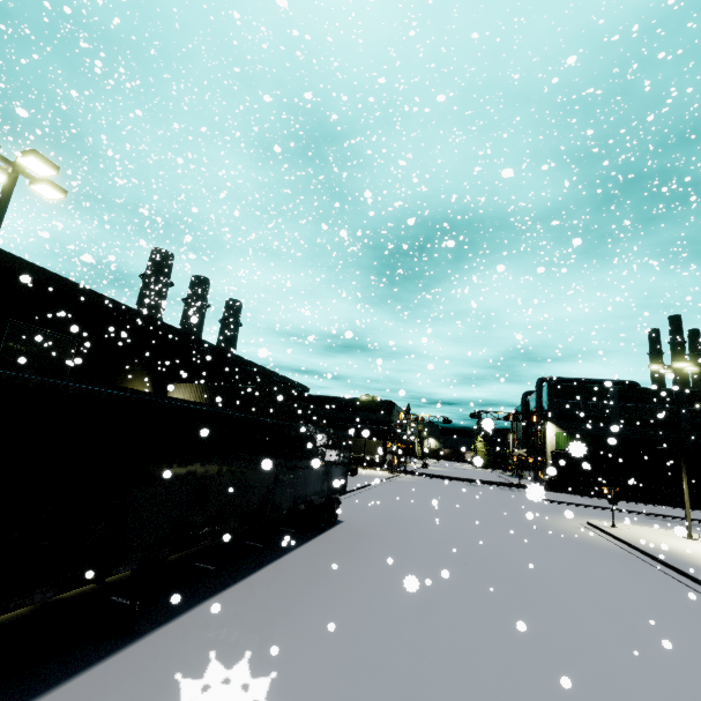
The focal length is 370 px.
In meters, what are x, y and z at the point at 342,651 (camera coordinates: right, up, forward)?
(-0.14, -5.29, 6.30)

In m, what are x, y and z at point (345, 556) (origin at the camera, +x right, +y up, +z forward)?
(-0.15, -6.71, 11.77)

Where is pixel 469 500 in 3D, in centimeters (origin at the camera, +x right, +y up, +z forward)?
(966, -1238, 2980)

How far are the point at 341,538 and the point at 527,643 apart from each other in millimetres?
7733

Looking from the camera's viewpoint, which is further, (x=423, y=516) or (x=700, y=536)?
(x=700, y=536)

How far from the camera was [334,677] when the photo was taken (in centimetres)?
559

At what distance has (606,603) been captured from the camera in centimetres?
999

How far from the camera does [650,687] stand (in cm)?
622

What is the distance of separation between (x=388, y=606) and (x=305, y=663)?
3035mm

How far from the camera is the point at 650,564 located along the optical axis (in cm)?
1475

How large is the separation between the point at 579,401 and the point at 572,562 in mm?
46784

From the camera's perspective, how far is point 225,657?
5.80m

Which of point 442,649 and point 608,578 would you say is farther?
point 608,578

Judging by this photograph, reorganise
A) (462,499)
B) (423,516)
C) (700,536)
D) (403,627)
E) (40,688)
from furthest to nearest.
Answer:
(462,499), (700,536), (423,516), (403,627), (40,688)

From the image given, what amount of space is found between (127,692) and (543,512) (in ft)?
97.1

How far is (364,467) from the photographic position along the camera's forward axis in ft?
173

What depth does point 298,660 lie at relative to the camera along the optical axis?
593 centimetres

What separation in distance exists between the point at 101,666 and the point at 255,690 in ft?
24.3

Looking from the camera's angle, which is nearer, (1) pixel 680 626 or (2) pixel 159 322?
(1) pixel 680 626

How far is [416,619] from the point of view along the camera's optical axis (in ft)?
25.7

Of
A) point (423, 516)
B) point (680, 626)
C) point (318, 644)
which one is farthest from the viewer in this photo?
point (423, 516)

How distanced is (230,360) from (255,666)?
3230 cm

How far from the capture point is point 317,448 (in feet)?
44.8
